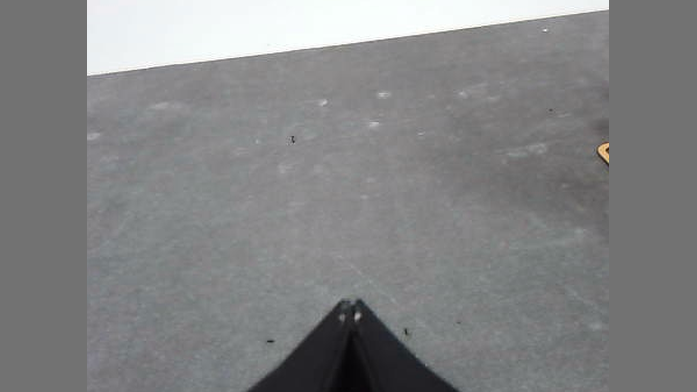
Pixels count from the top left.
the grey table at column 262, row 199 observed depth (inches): 15.7
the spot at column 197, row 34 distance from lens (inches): 27.0
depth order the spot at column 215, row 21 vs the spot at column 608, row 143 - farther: spot at column 215, row 21
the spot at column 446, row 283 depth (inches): 11.8
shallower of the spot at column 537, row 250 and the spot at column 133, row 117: spot at column 537, row 250
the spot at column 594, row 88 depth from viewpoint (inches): 19.6
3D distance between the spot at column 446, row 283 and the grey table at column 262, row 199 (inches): 6.4
